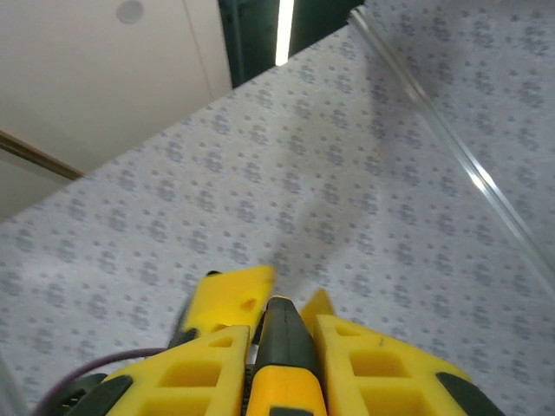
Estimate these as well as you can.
whether the black-and-yellow utility knife located at (277,355) is farther from the viewer than point (134,343)
Answer:
no
Which would the camera see as farther away: point (170,16) or point (322,96)?
Answer:
point (170,16)
From the viewpoint of this shot, is point (508,299) under 2000 mm away?
Answer:
yes
Distance from point (508,299) to the black-and-yellow utility knife located at (277,355)?
Answer:
~822 mm
Any idea how far point (170,16) is from point (395,301)?
Answer:
~1521 mm
